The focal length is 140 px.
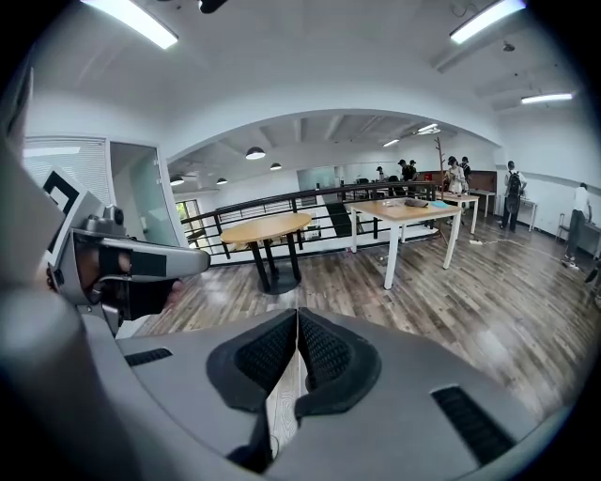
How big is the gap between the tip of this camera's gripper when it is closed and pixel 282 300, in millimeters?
1419

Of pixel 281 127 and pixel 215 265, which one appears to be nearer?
pixel 215 265

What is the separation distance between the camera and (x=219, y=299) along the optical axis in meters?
1.495

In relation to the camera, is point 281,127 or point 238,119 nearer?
point 238,119

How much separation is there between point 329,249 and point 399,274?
3.465 feet

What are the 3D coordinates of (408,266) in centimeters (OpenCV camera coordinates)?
(135.9, 34.8, 148.0)

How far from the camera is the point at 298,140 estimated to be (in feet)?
17.993

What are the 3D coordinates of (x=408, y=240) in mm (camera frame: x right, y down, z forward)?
(1886, 32, 2077)

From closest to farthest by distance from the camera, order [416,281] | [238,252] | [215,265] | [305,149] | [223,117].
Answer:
[416,281] → [223,117] → [215,265] → [238,252] → [305,149]

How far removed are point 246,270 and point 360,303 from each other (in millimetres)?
1647

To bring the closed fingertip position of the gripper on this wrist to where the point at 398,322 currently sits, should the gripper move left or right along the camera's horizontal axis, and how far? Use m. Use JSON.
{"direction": "right", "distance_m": 0.791}

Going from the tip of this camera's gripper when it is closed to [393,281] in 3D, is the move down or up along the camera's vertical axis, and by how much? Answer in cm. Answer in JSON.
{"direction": "down", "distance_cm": 41.1}

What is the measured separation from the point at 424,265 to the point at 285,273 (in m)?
1.802

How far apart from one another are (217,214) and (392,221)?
235.8 cm

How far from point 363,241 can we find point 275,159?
5.753 m

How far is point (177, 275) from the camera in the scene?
11.1cm

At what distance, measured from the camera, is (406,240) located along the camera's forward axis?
208.2cm

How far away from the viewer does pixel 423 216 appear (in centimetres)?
100.5

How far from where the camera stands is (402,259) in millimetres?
1637

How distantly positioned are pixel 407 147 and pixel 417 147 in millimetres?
568

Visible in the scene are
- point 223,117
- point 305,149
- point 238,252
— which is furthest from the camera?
point 305,149

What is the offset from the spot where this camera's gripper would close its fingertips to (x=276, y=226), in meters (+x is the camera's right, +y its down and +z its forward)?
(-0.193, -0.154, 1.153)

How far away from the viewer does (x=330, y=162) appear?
19.938 feet

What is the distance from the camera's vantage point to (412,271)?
137.2cm

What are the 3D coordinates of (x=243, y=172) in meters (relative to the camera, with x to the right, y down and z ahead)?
(-2.619, -3.127, 6.151)

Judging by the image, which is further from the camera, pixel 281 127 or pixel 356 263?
pixel 281 127

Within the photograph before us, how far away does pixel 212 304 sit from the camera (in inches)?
55.65
